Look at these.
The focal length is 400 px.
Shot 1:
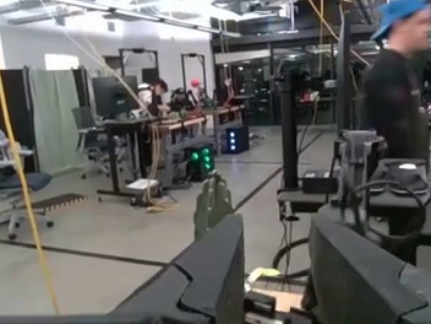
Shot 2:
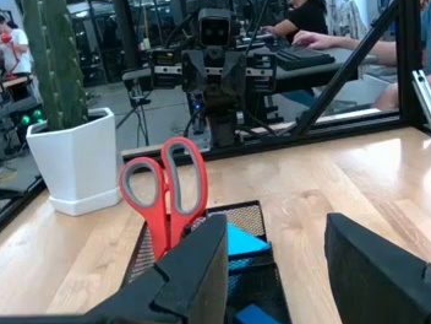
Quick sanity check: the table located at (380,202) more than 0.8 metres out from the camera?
nope
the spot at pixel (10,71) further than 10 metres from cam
nope
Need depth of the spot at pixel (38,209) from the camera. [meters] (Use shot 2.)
roughly 0.7 metres
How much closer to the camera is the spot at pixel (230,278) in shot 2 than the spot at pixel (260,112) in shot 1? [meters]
5.1 metres
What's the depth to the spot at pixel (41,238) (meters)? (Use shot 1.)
roughly 3.6 metres
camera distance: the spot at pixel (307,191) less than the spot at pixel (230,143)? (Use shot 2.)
yep
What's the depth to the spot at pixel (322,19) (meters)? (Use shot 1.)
roughly 5.0 metres
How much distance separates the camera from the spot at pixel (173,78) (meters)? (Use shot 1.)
roughly 5.6 metres
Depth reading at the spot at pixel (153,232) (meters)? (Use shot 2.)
roughly 0.3 metres
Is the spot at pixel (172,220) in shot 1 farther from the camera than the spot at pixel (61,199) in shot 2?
yep
